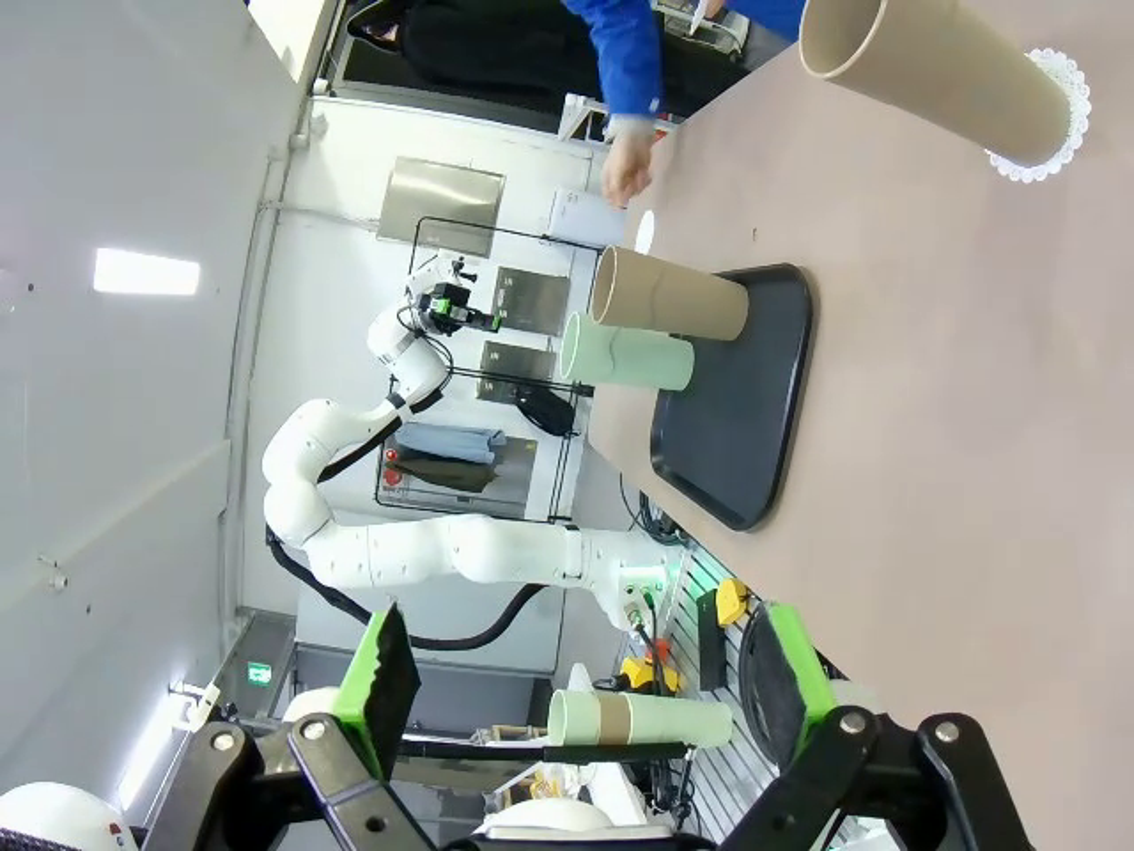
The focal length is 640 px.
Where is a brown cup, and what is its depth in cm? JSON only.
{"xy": [644, 291], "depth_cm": 63.1}
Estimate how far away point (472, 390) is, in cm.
439.1
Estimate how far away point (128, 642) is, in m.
2.674
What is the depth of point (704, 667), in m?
0.909
